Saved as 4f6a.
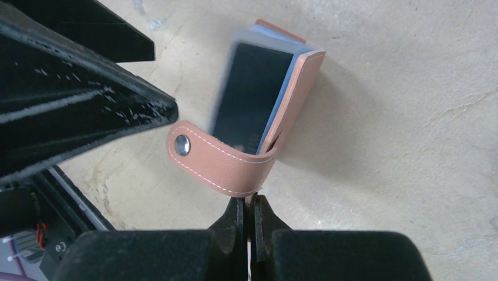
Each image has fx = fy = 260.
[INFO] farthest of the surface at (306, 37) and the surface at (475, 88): The surface at (306, 37)
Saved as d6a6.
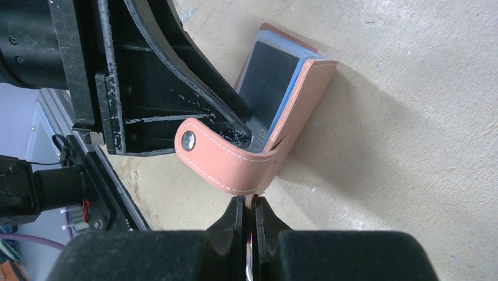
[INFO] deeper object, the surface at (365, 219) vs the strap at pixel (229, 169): The surface at (365, 219)
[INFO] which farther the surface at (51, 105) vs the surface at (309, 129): The surface at (51, 105)
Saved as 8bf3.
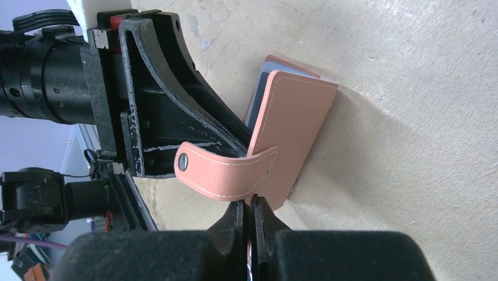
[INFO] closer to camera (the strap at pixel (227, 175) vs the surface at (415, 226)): The strap at pixel (227, 175)
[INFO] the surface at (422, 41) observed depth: 16 centimetres
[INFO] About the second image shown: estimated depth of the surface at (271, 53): 19 centimetres
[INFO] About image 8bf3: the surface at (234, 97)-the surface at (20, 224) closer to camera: The surface at (234, 97)
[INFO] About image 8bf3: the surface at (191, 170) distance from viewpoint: 12 centimetres
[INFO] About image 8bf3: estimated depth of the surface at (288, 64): 22 centimetres
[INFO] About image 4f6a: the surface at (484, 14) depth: 17 centimetres
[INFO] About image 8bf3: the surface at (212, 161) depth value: 11 centimetres
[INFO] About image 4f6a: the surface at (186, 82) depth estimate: 27 centimetres
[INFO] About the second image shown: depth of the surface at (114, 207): 38 centimetres
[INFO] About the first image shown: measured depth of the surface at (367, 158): 20 centimetres
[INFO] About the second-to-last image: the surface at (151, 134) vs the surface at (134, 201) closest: The surface at (151, 134)
